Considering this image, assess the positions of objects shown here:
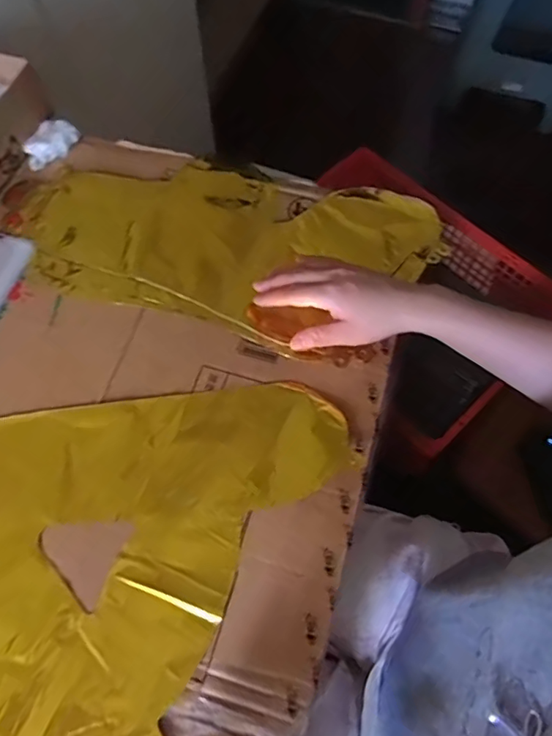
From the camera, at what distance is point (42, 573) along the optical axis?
0.431 m

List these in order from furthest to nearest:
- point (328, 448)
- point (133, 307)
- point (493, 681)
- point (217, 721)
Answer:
point (133, 307) > point (328, 448) > point (217, 721) > point (493, 681)

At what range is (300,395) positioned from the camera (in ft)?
1.637

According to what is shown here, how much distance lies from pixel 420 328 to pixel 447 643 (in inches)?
9.73

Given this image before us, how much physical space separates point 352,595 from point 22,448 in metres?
0.366

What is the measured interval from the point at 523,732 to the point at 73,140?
2.201ft

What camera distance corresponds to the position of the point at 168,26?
50.71 inches

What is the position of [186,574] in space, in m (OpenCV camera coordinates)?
(-0.072, 0.165, 0.431)

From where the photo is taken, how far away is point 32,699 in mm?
395

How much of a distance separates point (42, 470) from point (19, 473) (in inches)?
0.76

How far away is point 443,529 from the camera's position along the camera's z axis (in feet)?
2.109

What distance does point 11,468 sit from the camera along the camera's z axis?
46.3 centimetres

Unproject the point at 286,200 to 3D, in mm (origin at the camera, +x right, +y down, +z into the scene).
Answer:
(12, -184, 592)

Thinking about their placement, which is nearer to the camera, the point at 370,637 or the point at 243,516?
the point at 243,516

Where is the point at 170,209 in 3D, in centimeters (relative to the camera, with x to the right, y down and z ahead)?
(-11.3, -16.9, 57.4)

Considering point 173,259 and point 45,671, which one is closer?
point 45,671

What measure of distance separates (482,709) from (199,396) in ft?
1.032

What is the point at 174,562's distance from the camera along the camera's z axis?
43.5cm

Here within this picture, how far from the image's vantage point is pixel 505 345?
462 millimetres

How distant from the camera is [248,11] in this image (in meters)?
1.774

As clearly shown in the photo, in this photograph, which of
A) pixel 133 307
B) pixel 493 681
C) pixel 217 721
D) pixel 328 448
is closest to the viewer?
pixel 493 681

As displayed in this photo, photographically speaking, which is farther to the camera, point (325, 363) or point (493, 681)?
point (325, 363)

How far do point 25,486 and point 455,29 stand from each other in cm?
233.0
